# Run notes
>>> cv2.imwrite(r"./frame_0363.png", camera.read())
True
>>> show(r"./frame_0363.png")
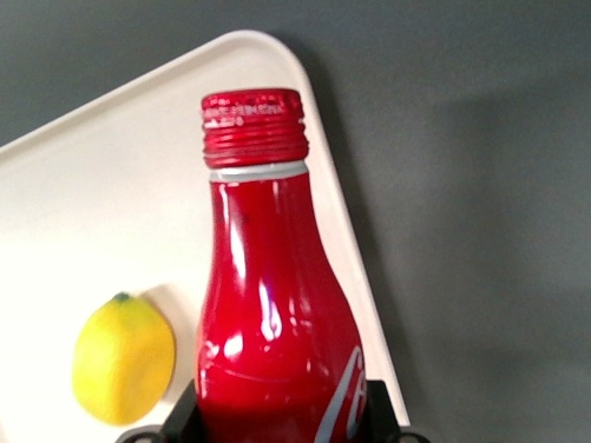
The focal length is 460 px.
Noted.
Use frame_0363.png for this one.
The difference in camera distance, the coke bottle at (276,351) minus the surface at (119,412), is -15.5 cm.
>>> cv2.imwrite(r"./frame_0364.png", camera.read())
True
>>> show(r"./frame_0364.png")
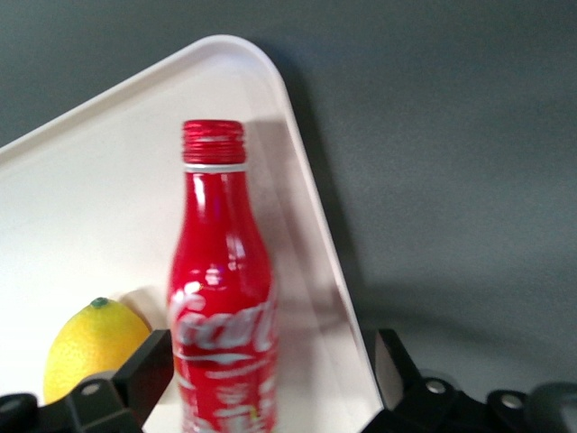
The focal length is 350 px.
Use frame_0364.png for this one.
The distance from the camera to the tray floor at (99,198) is 21.8 cm.
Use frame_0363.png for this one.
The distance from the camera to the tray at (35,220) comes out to 31.3 cm.
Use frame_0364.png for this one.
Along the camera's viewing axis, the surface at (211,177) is 15.0 cm out.
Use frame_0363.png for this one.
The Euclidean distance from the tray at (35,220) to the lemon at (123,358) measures 12.7 cm.
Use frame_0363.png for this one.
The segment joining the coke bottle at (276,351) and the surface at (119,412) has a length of 20.1 cm.
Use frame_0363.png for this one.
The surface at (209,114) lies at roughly 10.7 cm from the camera.
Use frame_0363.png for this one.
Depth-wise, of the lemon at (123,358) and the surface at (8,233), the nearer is the lemon at (123,358).
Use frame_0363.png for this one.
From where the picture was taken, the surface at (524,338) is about 20.7 cm away.
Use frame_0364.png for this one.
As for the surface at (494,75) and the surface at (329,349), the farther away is the surface at (329,349).
